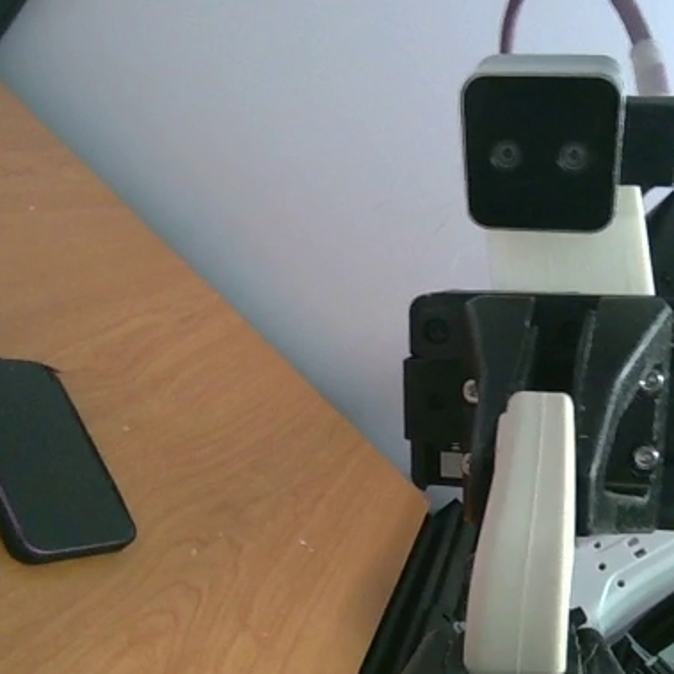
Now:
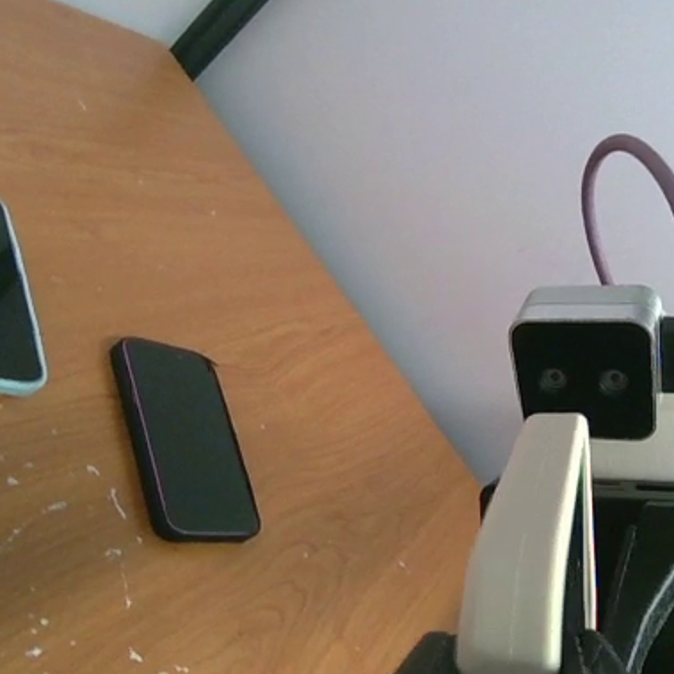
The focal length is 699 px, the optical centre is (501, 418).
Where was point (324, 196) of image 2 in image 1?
[161, 175]
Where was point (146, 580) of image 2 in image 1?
[11, 609]
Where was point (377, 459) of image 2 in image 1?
[261, 442]
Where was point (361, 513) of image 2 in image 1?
[251, 498]
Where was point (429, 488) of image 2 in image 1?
[322, 461]
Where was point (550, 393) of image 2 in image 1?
moved
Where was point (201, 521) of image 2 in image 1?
[66, 537]
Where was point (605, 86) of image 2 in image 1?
[435, 23]
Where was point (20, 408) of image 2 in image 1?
out of view
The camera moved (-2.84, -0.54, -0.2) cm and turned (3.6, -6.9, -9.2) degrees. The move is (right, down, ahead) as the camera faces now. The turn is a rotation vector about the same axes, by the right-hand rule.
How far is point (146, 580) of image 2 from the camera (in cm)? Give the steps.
Same point in image 1: (11, 609)
Lens distortion: too large to triangulate
Depth by eye ≈ 38.7 cm
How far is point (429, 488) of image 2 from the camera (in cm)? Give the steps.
Same point in image 1: (322, 461)
Lens distortion: small
With the camera's turn undone = (322, 461) rotated by (-3.6, 6.9, 9.2) degrees = (401, 482)
Disparity in x = 401 - 429 = -28 px
Pixels from centre = 401 - 501 = -100 px
Depth = (focal length * move right - pixels from centre * move ahead) / disparity = (699 * (-2.84) - (-100) * (-0.2)) / (-28) = (-1985.16 - 20) / (-28) = -2005.16 / (-28) = 71.6 cm
